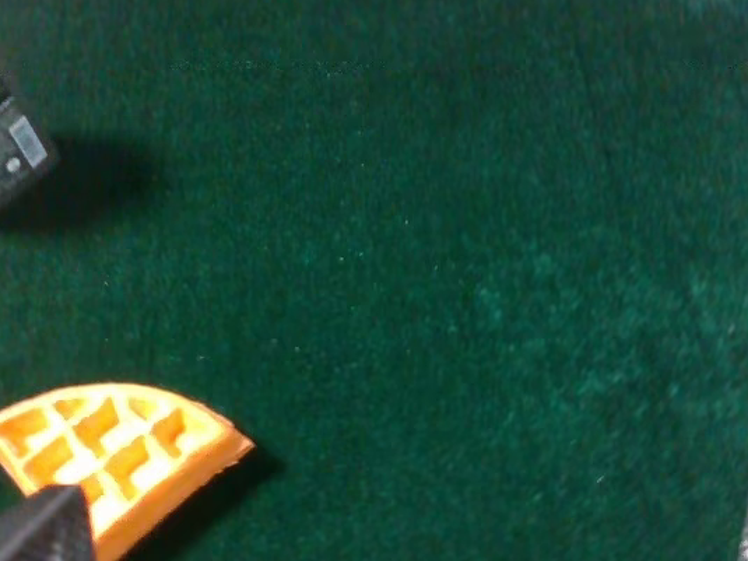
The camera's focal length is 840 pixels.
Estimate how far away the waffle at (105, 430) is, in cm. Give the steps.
Real span ≈ 7.0 cm
Edges: (68, 387), (172, 508)
Span in pixels = √((172 − 68)² + (508 − 387)²) = 160 px
Distance from the camera = focal length × real span / span in pixels = 840 × 7.0 / 160 = 36.8 cm
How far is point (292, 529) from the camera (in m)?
0.379
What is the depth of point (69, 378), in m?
0.412
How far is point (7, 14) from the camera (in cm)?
52.2
